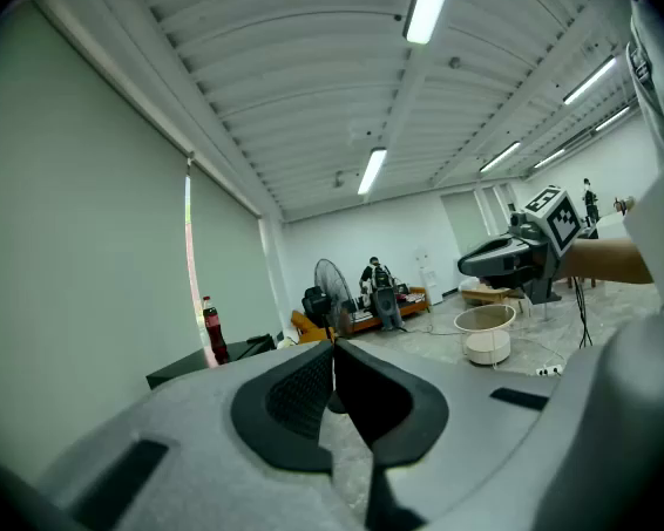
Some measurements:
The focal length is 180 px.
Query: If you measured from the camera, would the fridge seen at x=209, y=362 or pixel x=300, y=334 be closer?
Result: fridge seen at x=209, y=362
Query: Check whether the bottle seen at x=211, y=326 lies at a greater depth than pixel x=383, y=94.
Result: no
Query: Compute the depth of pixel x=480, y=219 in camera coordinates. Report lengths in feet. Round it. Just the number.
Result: 13
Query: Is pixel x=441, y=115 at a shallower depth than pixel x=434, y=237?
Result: yes
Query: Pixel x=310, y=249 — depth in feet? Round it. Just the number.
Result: 12
